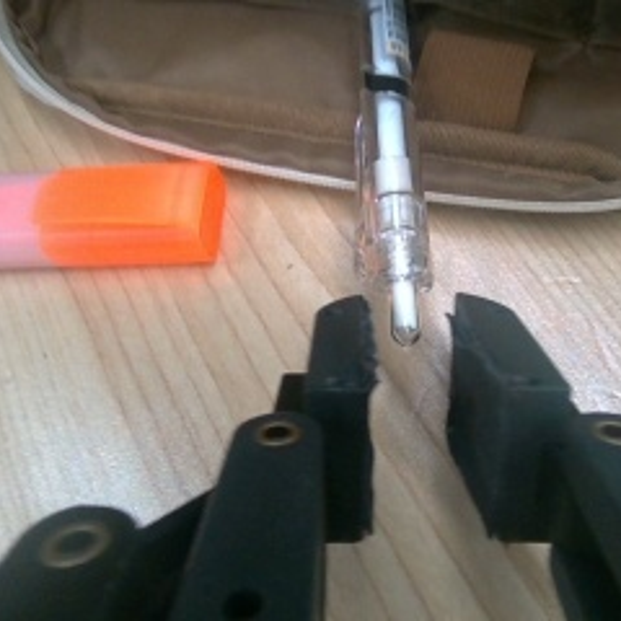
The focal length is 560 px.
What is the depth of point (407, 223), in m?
0.093
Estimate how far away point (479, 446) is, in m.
0.079
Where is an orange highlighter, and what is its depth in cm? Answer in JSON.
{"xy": [130, 213], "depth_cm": 12.5}
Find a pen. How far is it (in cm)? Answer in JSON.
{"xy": [392, 252], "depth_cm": 9.2}
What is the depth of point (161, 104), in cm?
15.0
